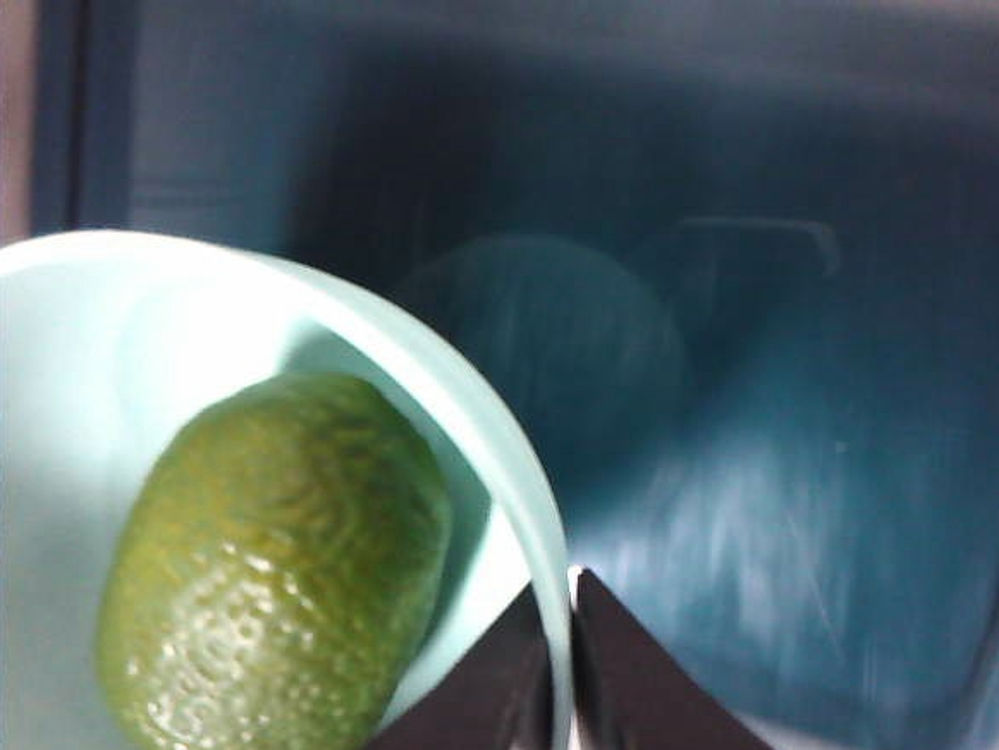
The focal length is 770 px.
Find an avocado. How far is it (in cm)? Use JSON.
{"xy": [272, 585], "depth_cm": 11.3}
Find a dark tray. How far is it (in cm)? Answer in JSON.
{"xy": [821, 432], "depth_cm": 17.5}
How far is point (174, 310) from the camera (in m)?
0.132
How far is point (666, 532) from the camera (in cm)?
18.7
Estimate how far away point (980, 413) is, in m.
0.167
